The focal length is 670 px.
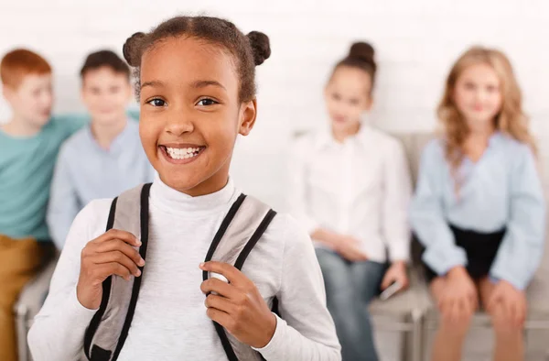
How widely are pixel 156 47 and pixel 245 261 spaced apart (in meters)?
0.20

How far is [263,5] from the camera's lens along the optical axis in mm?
1692

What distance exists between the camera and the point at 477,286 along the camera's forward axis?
1.52 metres

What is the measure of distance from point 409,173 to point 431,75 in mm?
268

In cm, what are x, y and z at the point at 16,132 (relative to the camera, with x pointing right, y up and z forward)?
(-63, 12, 162)

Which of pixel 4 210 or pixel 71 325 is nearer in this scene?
pixel 71 325

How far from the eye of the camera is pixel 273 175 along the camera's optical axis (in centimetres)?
176

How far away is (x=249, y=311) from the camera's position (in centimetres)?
52

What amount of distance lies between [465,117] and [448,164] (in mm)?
124

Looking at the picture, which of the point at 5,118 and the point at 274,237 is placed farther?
the point at 5,118

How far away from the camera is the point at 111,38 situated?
1.71 metres

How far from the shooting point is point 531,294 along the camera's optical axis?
4.86 feet

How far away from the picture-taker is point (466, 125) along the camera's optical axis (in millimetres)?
1575

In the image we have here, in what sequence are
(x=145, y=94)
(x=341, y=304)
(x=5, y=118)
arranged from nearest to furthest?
(x=145, y=94) < (x=341, y=304) < (x=5, y=118)

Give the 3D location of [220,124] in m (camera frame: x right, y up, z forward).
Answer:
(-0.04, 0.05, 0.53)

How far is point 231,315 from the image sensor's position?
0.51m

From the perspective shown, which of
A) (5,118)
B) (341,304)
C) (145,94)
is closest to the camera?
(145,94)

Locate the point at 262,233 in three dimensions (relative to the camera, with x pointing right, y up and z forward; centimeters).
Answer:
(-1, -5, 59)

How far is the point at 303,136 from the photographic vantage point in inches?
65.5

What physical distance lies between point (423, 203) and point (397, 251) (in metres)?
0.13

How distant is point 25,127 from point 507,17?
4.06 feet

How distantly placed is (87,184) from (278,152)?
21.8 inches
